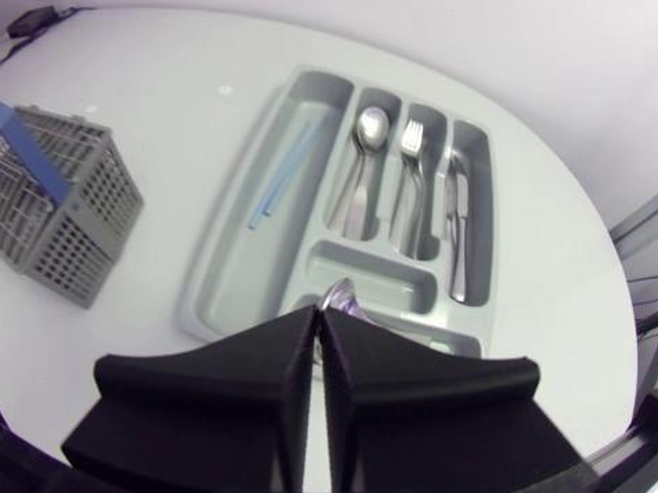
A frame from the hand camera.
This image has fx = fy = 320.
what depth is the spot at pixel <61, 275> at
Answer in centimetres.

20.3

For this photo, is the spot at pixel <129, 91> or the spot at pixel <400, 44> closer to the camera?

spot at pixel <129, 91>

Estimate the distance from the camera to the spot at pixel <456, 449>. Answer in centimetres.

3.3

Please identify which of the spot at pixel <546, 376> and the spot at pixel <488, 113> is nearest the camera.

spot at pixel <546, 376>

What distance is the spot at pixel <101, 102> from the camera at? Answer in centimetres.

37.1

What is the true 3D distance from the spot at pixel <61, 275> to the spot at pixel <488, 113>? Answer in centimetres.

67.1

